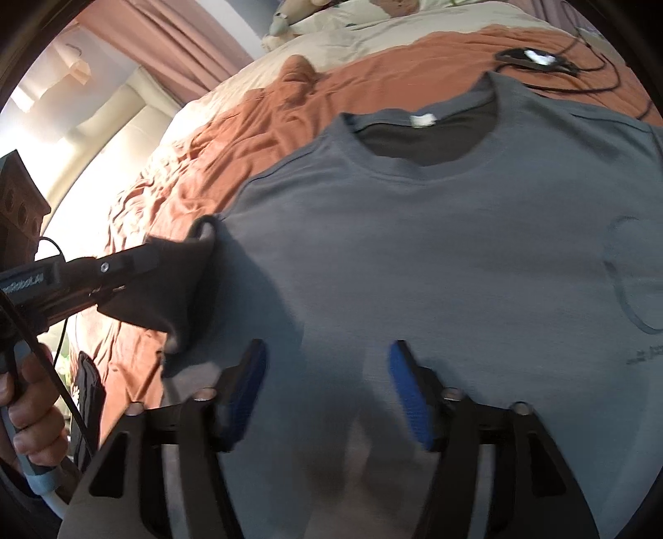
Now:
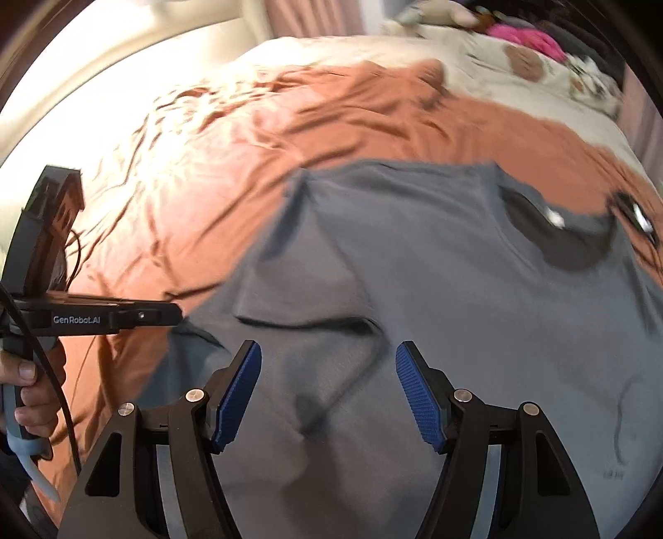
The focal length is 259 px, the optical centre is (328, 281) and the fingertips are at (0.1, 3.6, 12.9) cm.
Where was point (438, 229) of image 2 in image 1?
[309, 203]
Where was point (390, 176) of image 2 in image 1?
[262, 185]
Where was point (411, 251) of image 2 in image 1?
[295, 233]
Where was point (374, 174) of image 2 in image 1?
[253, 189]
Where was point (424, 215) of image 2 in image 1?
[297, 198]
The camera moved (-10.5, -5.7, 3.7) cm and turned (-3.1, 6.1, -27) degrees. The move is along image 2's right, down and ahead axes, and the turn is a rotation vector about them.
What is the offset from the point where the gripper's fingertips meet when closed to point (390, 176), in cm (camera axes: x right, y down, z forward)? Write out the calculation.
In image 1: (262, 185)
Lens distortion: small
Without the rotation = (262, 185) rotated by (3.1, -6.1, 27) degrees = (288, 139)
Disparity in x = 288 - 390 = -102 px
Pixels from centre = 288 - 328 = -40 px
Depth = (focal length * move right - pixels from centre * move ahead) / disparity = (259 * (-10.5) - (-40) * 3.7) / (-102) = (-2719.5 - (-148)) / (-102) = -2571.5 / (-102) = 25.2 cm
Right of the camera ~ 6.5 cm
Down from the camera ~ -11.0 cm
From the fingertips = (right, down, depth) - fingertips = (6.5, -11.0, 25.2) - (0.1, 3.6, 12.9) = (6.4, -14.6, 12.3) cm
Would the fingertips close on that exact spot? no
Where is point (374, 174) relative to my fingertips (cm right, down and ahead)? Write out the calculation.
In image 1: (253, 189)
Lens distortion: small
Without the rotation = (253, 189) rotated by (3.1, -6.1, 27) degrees = (278, 138)
Disparity in x = 278 - 374 = -96 px
Pixels from centre = 278 - 328 = -50 px
Depth = (focal length * move right - pixels from centre * move ahead) / disparity = (259 * (-10.5) - (-50) * 3.7) / (-96) = (-2719.5 - (-185)) / (-96) = -2534.5 / (-96) = 26.4 cm
Right of the camera ~ 5.0 cm
Down from the camera ~ -11.8 cm
From the fingertips = (right, down, depth) - fingertips = (5.0, -11.8, 26.4) - (0.1, 3.6, 12.9) = (4.9, -15.4, 13.5) cm
Would the fingertips close on that exact spot? no
